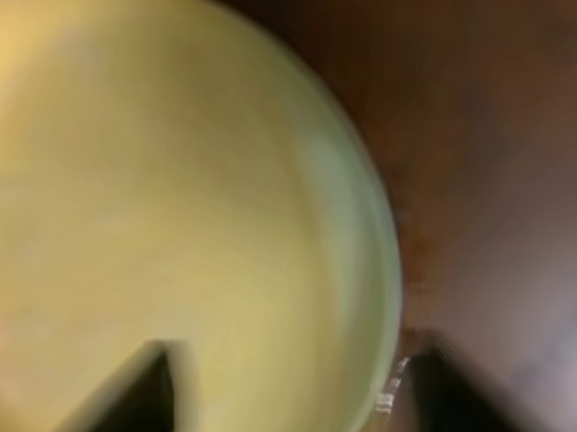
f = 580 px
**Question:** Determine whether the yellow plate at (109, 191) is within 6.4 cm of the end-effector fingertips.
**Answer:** No

